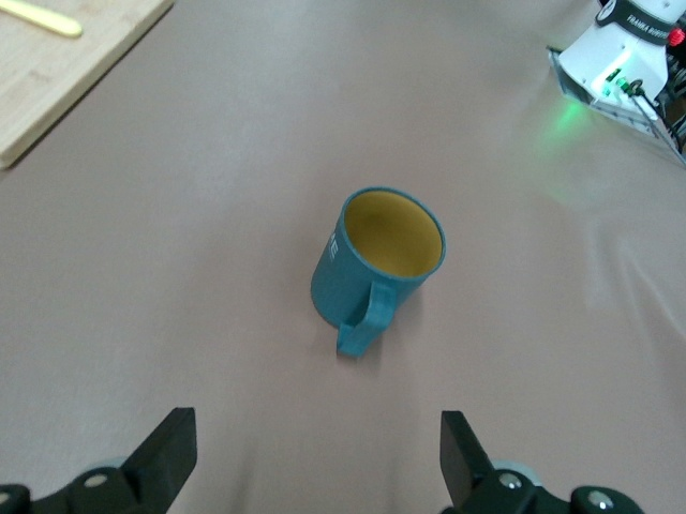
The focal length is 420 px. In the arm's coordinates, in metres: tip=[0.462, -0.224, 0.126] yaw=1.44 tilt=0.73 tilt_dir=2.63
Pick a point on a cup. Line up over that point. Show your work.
Cup: pixel (370, 268)
Where the gripper would land: (269, 462)
Offset right in the picture ~ 0.043 m
Offset up in the picture ~ 0.104 m
Picture right, in the arm's axes = (cos(yaw), sin(yaw)) = (cos(1.44), sin(1.44)) = (0.130, 0.991)
Picture up, in the arm's axes = (-sin(yaw), cos(yaw)) = (-0.991, 0.130)
Move = offset right * picture right + offset up * picture up = 0.043 * (0.130, 0.991) + 0.104 * (-0.991, 0.130) = (-0.097, 0.056) m
New position = tip + move = (0.462, -0.224) + (-0.097, 0.056) = (0.365, -0.168) m
Length of the move = sqrt((-0.097)**2 + 0.056**2) = 0.112 m
Lined up already (within 0.02 m)? 0.112 >= 0.02, so no
